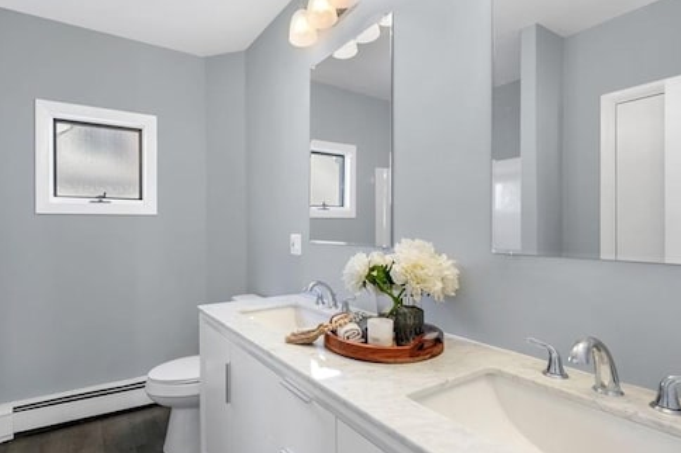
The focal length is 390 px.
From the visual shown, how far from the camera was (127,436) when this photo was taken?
2.09m

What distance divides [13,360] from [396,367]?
2.38 metres

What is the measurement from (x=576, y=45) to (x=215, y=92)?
238cm

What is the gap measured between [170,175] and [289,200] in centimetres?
105

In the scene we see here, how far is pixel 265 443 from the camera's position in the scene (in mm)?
1124

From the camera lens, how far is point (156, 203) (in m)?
2.59

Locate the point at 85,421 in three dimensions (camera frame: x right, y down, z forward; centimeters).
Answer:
(-162, 123, 224)

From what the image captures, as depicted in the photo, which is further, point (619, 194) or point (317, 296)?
point (317, 296)

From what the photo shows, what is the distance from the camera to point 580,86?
39.5 inches

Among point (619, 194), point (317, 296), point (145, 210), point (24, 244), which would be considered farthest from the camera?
point (145, 210)

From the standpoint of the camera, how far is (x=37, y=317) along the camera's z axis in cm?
216

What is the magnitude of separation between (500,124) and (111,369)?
104 inches

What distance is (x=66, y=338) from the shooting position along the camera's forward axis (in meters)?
2.25

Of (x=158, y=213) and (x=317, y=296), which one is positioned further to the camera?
(x=158, y=213)

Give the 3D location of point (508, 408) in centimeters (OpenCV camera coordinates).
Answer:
(40, 44, 93)

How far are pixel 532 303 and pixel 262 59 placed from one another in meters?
2.19

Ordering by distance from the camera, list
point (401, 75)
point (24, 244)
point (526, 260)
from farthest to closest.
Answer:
point (24, 244), point (401, 75), point (526, 260)

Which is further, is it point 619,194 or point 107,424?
point 107,424

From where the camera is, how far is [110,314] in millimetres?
2407

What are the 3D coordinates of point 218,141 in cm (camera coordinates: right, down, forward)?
(-89, -61, 278)

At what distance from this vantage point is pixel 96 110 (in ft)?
7.85

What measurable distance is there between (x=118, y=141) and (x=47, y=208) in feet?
2.11

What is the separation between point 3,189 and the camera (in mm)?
2086
